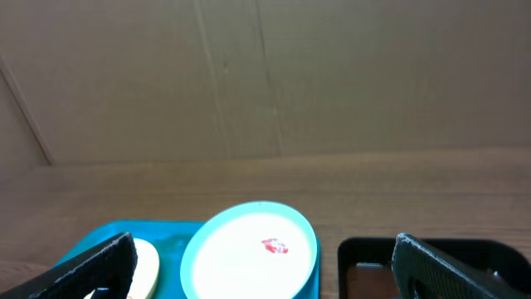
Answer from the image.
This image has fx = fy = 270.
<question>Looking at this frame, should the TCP go left to align with the wet turquoise tray seen at [168, 233]? Return a boolean.</question>
<answer>True</answer>
<question>how far left-right is the light blue plate seen at [277, 208] relative to the hand
[centimetres]</question>
<answer>2.1cm right</answer>
<question>Could you estimate how far the wet turquoise tray seen at [168, 233] is from the camera (centimetres)?</question>
<answer>Roughly 47.4cm</answer>
<question>Forward gap along the gripper's axis between gripper tips and the light blue plate seen at [277, 208] (centimetres)?</question>
<answer>Roughly 28.0cm</answer>
